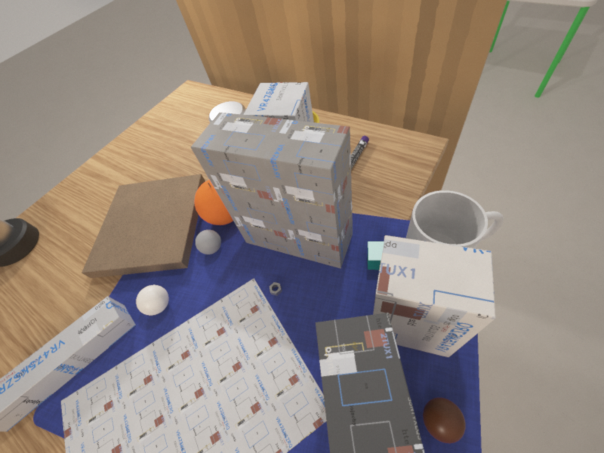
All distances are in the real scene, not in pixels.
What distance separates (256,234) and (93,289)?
0.29 m

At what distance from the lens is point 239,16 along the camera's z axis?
2.282ft

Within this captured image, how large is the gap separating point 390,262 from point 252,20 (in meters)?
0.68

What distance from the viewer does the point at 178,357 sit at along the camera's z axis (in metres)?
0.41

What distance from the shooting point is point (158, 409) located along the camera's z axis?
373mm

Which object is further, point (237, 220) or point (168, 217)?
point (168, 217)

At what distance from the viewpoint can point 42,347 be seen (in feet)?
1.32

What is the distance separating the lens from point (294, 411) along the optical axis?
0.35m

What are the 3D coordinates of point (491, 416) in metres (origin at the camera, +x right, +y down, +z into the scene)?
(0.570, 0.572, 0.898)

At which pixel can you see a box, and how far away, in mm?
(146, 228), 520 mm

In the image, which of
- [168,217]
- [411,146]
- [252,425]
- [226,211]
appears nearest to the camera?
[252,425]

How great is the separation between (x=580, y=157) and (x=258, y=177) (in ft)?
5.65

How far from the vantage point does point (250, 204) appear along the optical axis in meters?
0.39

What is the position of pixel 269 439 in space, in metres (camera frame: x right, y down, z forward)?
(-0.036, 0.242, 0.338)

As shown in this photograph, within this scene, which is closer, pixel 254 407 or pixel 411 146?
pixel 254 407

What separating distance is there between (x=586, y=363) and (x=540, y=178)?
2.590ft

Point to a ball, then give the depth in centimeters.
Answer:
(152,300), 41.9 centimeters

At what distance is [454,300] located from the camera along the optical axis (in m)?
0.25

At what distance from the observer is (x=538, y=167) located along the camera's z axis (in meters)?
1.39
